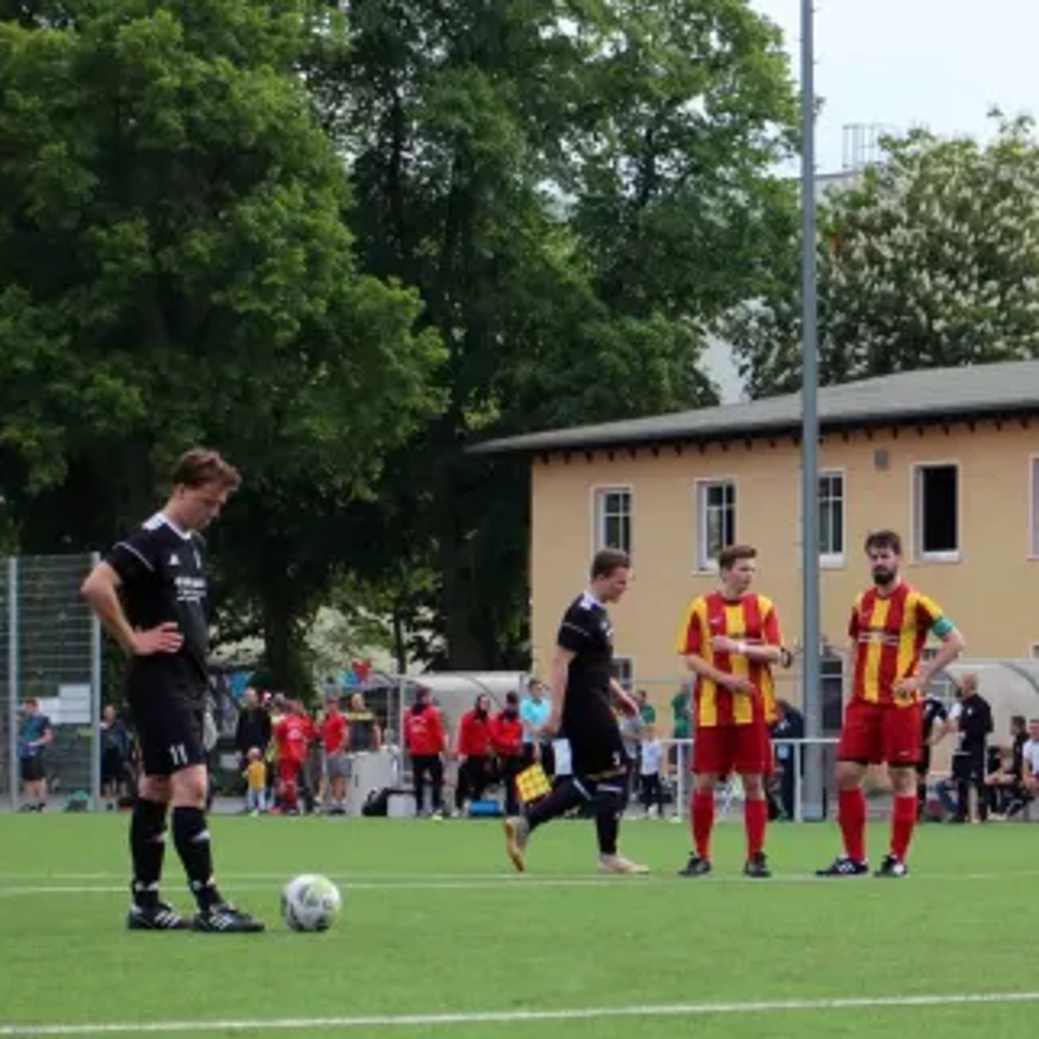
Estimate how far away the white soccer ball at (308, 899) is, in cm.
1588.3
